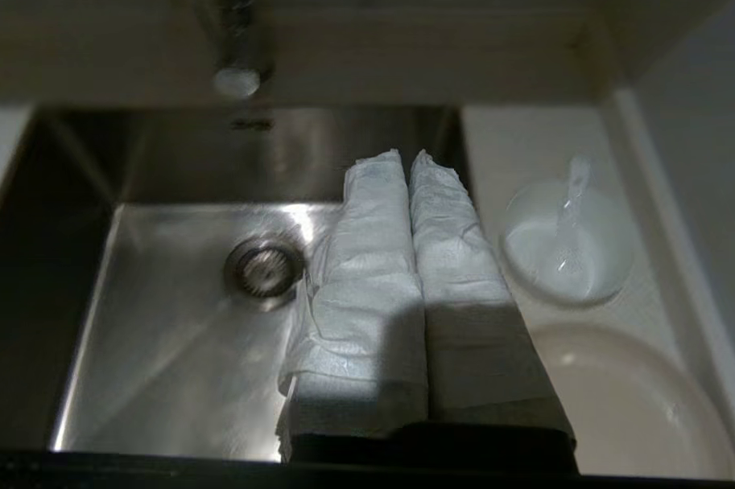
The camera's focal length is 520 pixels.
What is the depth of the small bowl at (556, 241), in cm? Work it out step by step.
True size ≈ 12.4 cm
Endpoints: (502, 230), (633, 258)
Size in pixels = √((633 - 502)² + (258 - 230)²) = 134 px
Distance = focal length × true size / size in pixels = 520 × 12.4 / 134 = 48.1 cm
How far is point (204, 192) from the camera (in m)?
0.758
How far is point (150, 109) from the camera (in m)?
0.605
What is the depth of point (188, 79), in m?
0.619
